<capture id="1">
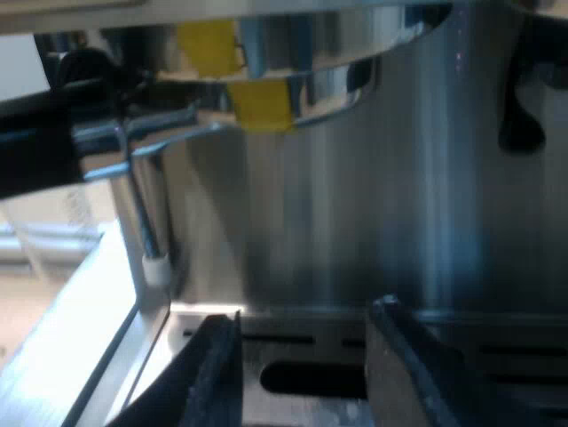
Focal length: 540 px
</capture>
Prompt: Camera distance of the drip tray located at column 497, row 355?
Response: about 234mm

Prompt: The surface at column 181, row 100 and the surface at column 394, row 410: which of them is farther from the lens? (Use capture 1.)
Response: the surface at column 181, row 100

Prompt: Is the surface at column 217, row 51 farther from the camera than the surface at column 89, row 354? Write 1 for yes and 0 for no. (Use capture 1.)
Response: 0

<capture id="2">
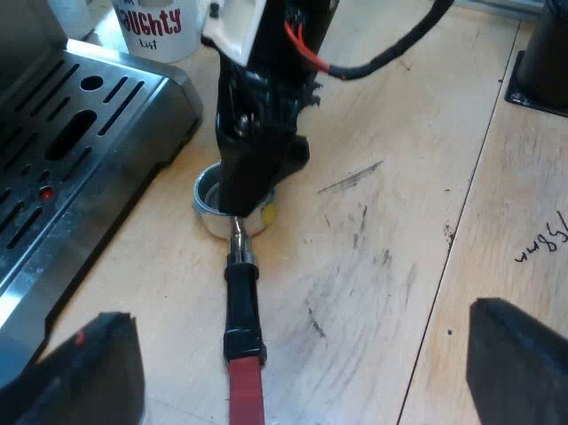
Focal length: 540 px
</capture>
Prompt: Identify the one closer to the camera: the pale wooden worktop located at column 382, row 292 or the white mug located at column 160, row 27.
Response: the pale wooden worktop

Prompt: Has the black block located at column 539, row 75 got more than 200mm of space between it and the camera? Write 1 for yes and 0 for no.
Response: 1

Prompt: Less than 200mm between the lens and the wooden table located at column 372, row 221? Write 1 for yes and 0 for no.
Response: 0

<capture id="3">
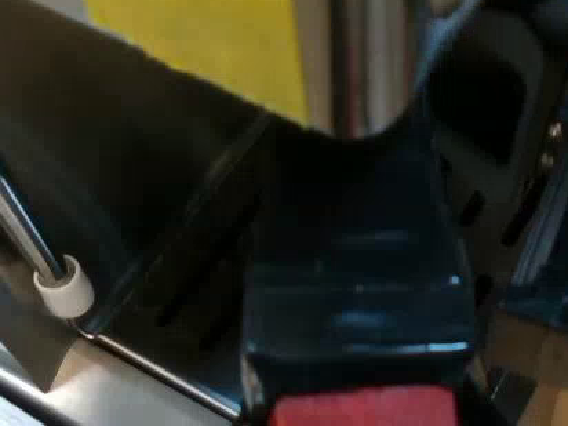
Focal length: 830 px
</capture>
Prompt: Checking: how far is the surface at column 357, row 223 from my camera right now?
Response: about 95mm

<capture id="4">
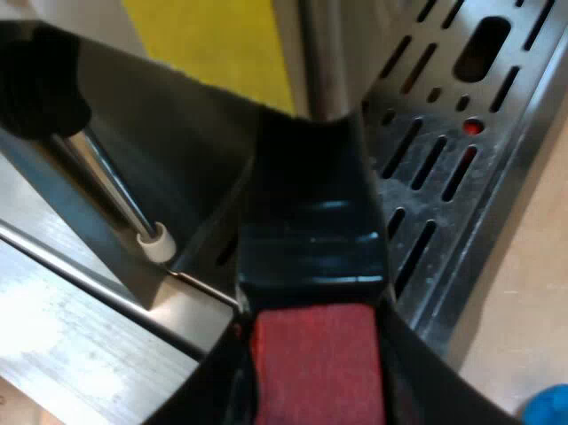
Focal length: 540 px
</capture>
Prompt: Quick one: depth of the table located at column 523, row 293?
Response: about 287mm

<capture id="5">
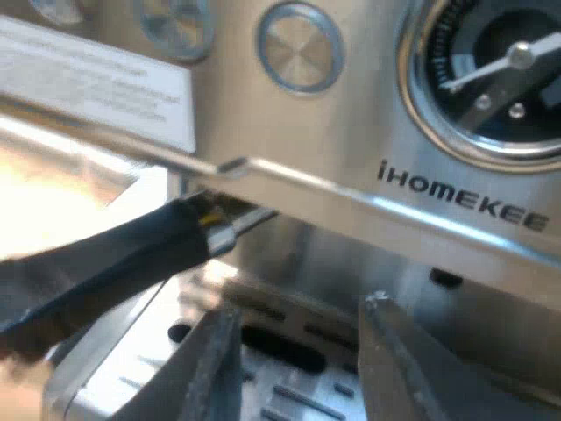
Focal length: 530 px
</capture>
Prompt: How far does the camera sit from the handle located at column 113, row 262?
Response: about 210mm

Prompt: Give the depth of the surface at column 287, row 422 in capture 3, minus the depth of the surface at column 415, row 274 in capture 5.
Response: -208mm

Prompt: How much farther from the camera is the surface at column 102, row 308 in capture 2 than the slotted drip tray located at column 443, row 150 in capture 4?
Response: 123mm

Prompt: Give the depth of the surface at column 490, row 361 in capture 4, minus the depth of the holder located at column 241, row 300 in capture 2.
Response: -101mm

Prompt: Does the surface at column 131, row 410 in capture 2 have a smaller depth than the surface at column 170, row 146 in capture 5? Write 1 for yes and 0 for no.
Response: 1

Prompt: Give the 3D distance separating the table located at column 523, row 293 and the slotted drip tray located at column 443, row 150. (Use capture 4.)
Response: about 88mm

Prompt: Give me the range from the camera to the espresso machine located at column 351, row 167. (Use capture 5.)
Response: about 132mm

